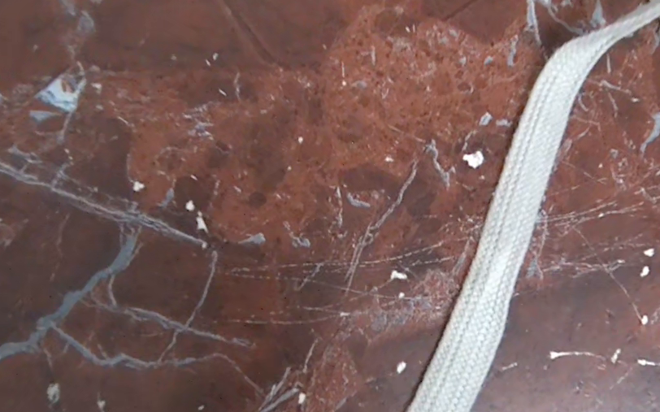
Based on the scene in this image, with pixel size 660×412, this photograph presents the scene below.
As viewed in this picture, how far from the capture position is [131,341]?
0.523 feet

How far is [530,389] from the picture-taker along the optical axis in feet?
0.537

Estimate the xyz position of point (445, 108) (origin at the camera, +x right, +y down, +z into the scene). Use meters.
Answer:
(0.037, -0.028, 0.174)

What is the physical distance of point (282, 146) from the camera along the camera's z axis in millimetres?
169

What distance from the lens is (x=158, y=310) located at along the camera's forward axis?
161mm

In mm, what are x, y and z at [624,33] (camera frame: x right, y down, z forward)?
(97, -52, 176)

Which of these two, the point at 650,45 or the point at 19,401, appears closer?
the point at 19,401

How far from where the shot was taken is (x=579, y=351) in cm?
16.6

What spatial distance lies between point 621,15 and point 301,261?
0.433 ft

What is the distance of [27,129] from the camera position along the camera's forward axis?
166 millimetres

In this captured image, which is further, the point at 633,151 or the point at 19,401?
the point at 633,151

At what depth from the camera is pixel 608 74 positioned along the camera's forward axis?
179 mm

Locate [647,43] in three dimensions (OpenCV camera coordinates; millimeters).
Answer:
(108, -51, 181)

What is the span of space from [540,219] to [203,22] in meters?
0.119

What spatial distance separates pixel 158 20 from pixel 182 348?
9.1 centimetres

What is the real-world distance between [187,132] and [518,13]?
111mm

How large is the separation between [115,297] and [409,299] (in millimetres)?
86

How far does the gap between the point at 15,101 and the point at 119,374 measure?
0.079 meters

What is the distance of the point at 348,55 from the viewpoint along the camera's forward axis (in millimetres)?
174

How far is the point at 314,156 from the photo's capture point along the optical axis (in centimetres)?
16.9
